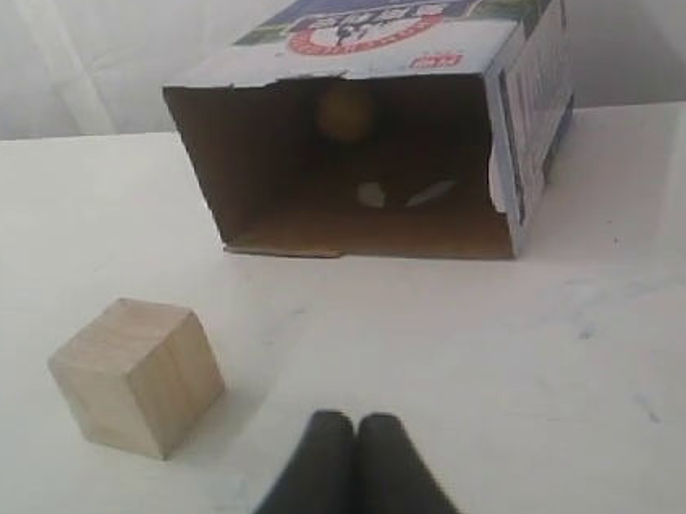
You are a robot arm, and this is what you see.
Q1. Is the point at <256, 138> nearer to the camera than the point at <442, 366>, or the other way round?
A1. the point at <442, 366>

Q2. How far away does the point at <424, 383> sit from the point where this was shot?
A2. 45.3 cm

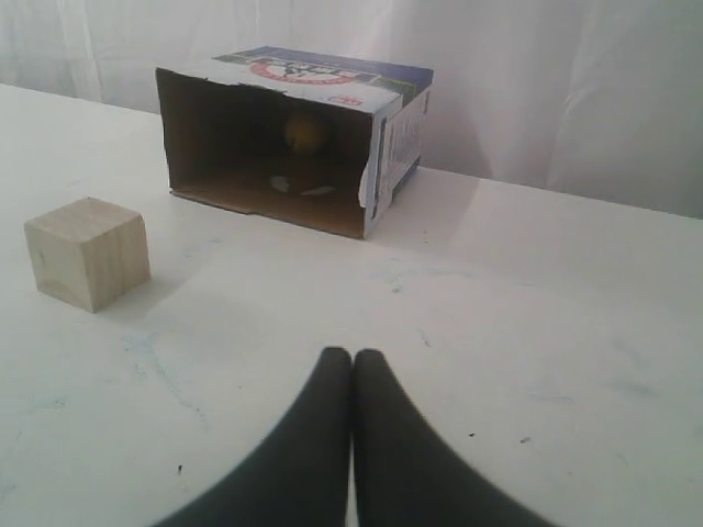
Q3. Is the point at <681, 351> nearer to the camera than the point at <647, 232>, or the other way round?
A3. the point at <681, 351>

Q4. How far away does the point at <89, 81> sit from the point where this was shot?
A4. 102.4 cm

